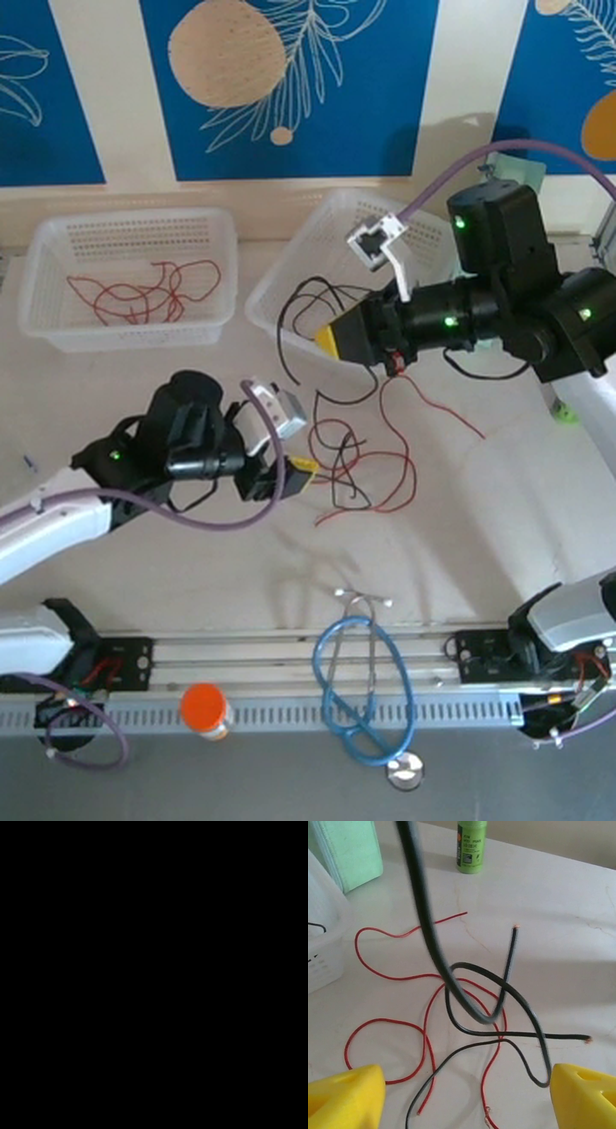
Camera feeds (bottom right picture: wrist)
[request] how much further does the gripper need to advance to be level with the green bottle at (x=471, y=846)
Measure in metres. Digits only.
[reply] 0.441
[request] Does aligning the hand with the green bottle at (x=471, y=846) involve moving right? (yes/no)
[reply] yes
